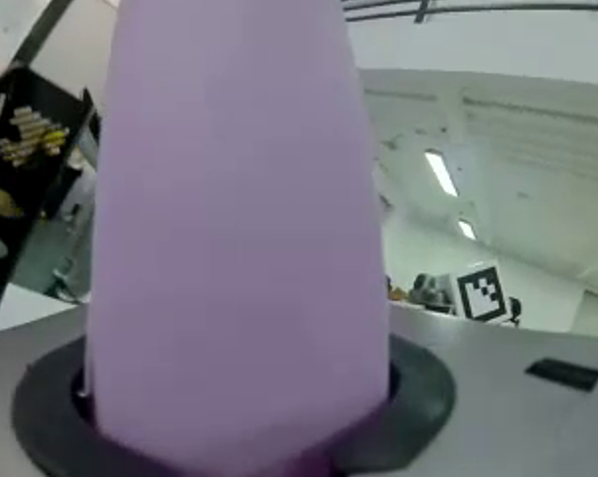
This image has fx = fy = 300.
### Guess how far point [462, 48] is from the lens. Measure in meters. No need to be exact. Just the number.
1.74

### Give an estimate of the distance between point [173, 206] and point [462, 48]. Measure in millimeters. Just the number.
2412

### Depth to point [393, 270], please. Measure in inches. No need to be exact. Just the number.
264

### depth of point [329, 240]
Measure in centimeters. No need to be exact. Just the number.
7

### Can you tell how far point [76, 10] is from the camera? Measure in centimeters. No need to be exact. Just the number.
171

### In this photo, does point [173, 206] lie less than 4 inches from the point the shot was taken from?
Yes.

